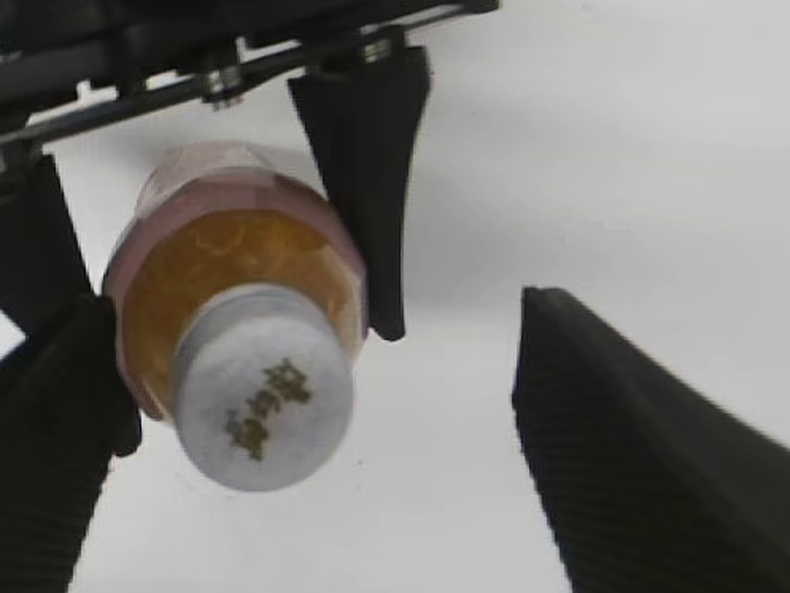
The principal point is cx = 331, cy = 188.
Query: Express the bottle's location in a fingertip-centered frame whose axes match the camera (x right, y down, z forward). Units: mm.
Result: [-18, -8, 35]
